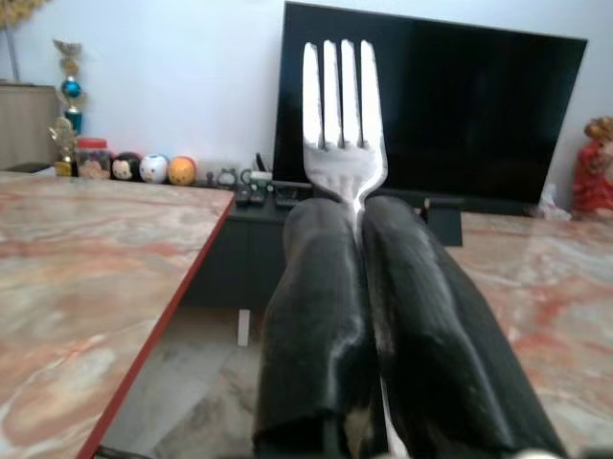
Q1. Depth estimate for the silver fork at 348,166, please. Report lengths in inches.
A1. 4.5 in.

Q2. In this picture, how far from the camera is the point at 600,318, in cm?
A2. 45.7 cm.

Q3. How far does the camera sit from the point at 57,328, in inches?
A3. 13.9 in.

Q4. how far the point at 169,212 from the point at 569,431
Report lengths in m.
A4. 0.647 m.

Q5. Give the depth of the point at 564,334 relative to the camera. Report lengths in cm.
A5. 41.8 cm.

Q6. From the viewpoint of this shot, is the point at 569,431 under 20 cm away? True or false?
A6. False.

